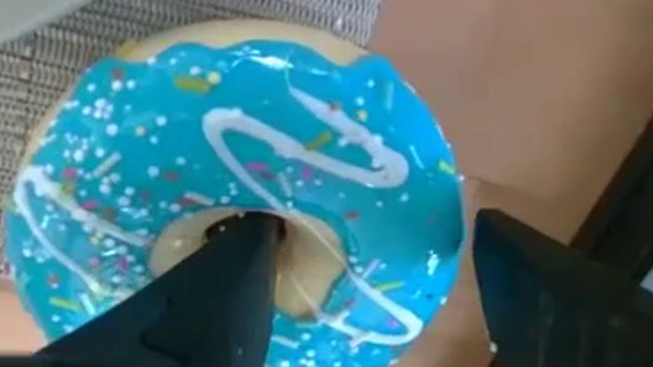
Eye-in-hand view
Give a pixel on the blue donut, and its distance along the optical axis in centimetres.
[172, 142], 9 cm
